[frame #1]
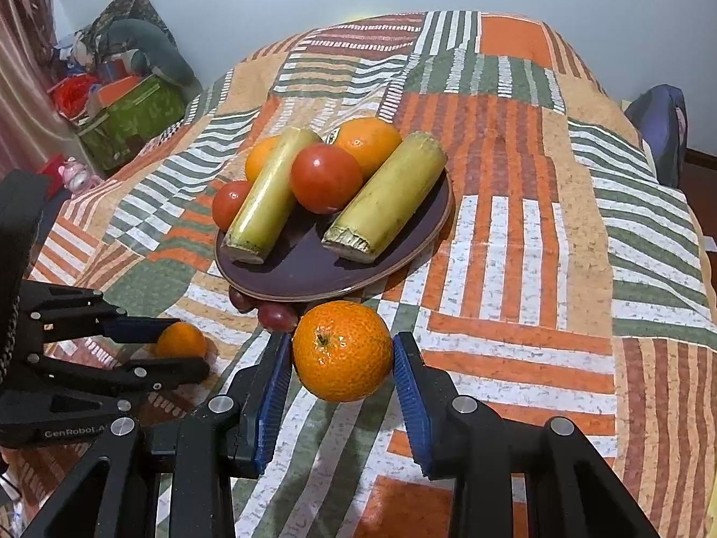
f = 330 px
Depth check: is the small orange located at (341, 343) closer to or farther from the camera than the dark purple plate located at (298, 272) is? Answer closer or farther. closer
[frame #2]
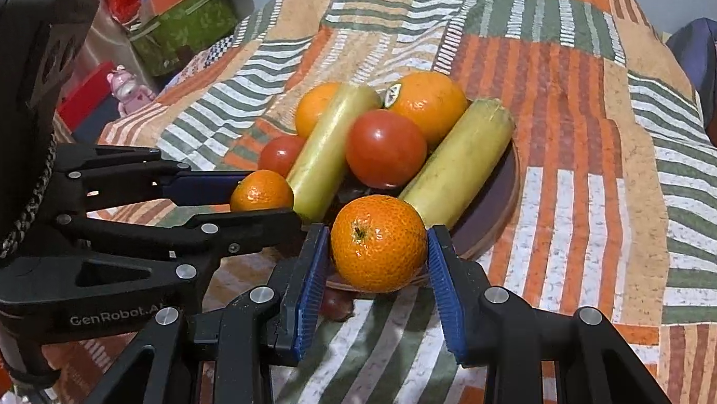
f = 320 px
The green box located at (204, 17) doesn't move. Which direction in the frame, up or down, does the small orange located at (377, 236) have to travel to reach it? up
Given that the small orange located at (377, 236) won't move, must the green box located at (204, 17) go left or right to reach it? right
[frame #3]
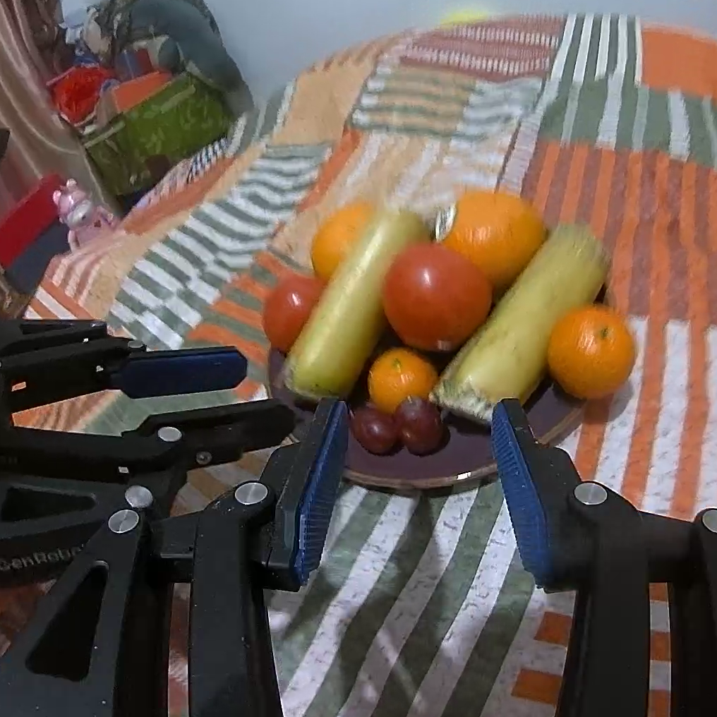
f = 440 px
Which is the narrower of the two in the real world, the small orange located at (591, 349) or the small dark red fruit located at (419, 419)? the small dark red fruit
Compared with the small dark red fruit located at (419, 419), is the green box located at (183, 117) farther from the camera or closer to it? farther
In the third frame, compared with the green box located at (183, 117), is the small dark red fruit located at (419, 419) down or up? down
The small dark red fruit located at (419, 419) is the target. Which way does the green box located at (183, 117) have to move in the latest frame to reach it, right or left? right
